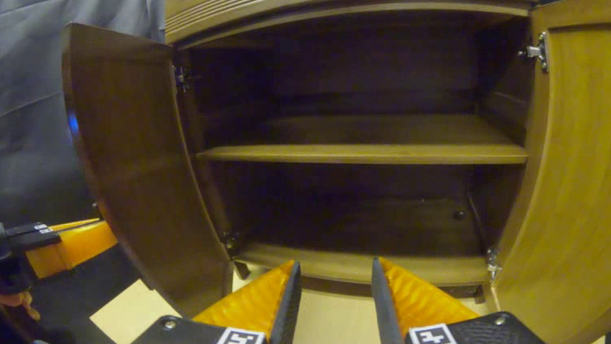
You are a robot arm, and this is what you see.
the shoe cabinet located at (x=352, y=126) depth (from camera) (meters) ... 0.500
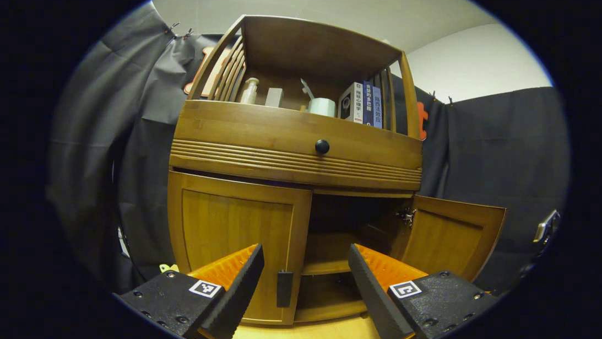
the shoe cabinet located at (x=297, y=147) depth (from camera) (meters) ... 0.296
